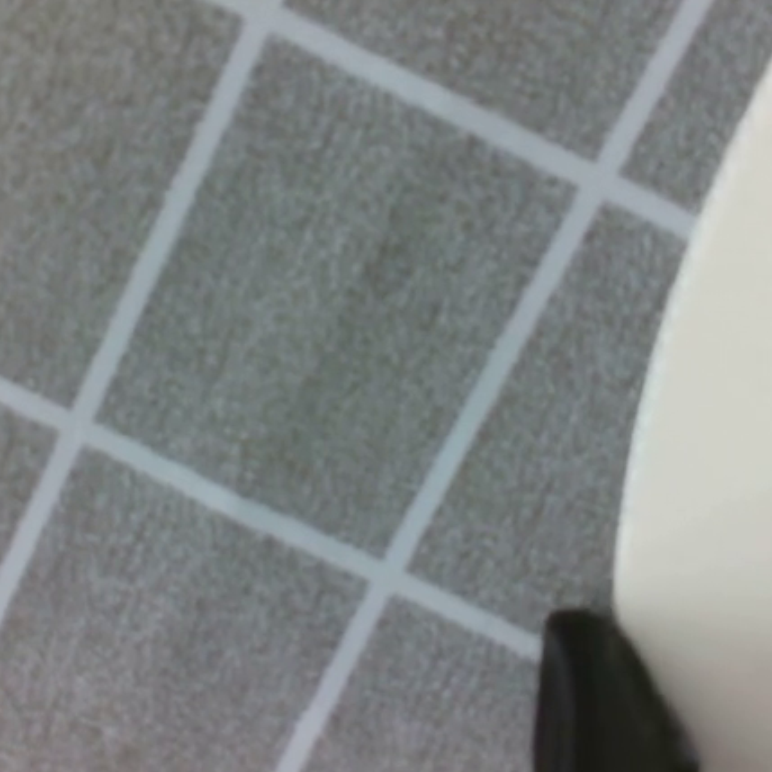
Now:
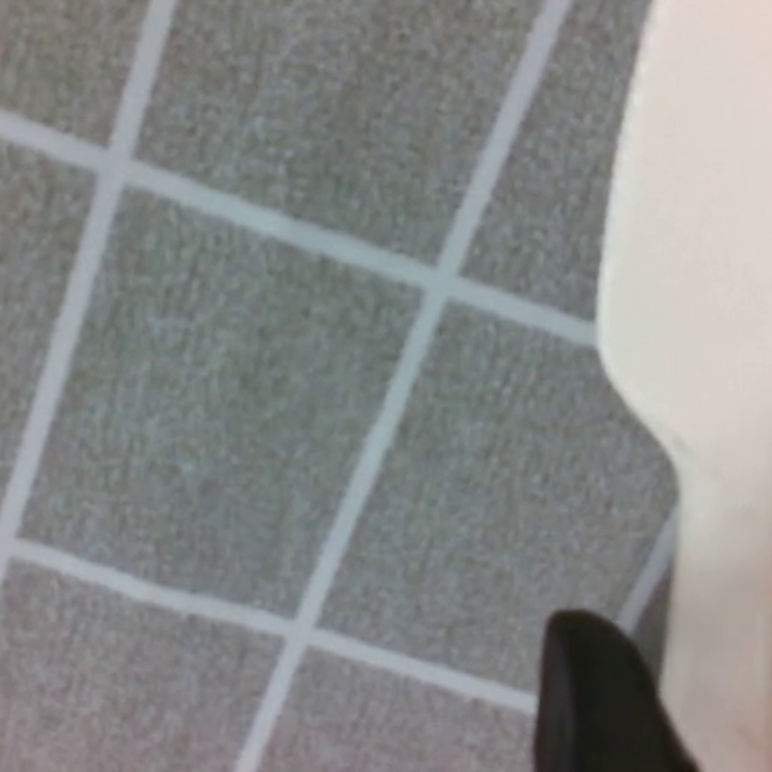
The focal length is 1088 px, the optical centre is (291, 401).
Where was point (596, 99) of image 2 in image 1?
[555, 420]
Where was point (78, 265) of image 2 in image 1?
[27, 517]
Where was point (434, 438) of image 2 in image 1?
[368, 735]
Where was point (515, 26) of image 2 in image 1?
[478, 342]
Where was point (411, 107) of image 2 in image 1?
[369, 405]
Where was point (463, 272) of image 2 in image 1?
[410, 570]
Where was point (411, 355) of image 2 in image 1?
[351, 646]
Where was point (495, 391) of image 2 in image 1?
[436, 695]
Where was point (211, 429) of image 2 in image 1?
[139, 695]
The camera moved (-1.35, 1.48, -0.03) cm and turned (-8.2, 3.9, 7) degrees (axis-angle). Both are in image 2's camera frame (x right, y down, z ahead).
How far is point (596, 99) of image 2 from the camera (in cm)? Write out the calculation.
Match in image 1: (555, 420)
Lens distortion: small
Corrected for the turn = (555, 420) rotated by (8.2, -3.9, -7) degrees = (471, 237)
Disparity in y = 237 - 99 = 138 px
Pixels from centre = 237 - 401 = -164 px
Depth = (focal length · move down - pixels from centre · move ahead) / disparity = (1088 · 1.48 - (-164) · (-0.03)) / 138 = (1610.24 - 4.92) / 138 = 1605.32 / 138 = 11.6 cm
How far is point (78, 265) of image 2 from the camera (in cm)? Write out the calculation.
Match in image 1: (27, 517)
Lens distortion: small
Corrected for the turn = (27, 517) rotated by (8.2, -3.9, -7) degrees = (-44, 398)
Disparity in y = 398 - 265 = 133 px
Pixels from centre = 398 - 401 = -3 px
Depth = (focal length · move down - pixels from centre · move ahead) / disparity = (1088 · 1.48 - (-3) · (-0.03)) / 133 = (1610.24 - 0.09) / 133 = 1610.15 / 133 = 12.1 cm
